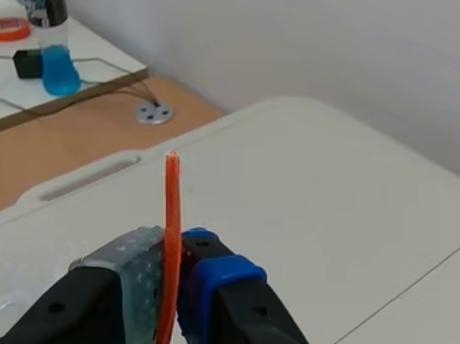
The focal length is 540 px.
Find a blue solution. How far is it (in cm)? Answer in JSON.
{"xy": [61, 80], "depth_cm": 99.6}
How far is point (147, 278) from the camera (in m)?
0.113
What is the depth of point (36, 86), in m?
1.021
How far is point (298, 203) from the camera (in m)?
0.476
